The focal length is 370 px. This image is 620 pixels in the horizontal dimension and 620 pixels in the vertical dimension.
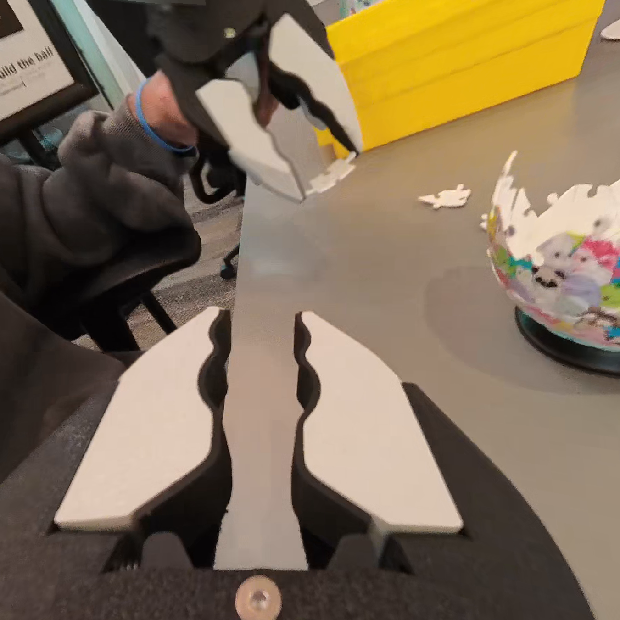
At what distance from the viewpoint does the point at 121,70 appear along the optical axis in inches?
151.39

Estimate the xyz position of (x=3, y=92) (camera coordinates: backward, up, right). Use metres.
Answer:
(-0.462, 0.278, -0.401)

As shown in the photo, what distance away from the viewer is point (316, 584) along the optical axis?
48 millimetres

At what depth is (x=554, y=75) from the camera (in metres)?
0.47

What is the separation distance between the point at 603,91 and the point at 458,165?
0.528ft

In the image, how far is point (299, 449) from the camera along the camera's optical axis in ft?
0.24

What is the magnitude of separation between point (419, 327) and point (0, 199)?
15.72 inches

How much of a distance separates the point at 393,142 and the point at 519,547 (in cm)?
50.3

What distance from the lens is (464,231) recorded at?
1.106 feet

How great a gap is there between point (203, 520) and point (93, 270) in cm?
40.8

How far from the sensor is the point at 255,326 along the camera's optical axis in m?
0.32

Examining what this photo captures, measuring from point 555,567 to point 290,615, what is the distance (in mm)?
43

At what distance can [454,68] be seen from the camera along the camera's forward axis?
0.45 metres

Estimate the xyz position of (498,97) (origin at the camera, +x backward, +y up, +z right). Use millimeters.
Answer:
(-477, 231, 205)

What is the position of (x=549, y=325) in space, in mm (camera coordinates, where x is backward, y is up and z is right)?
(-204, -11, 117)

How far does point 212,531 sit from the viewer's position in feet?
0.65

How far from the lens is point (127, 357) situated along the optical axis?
1.236 feet
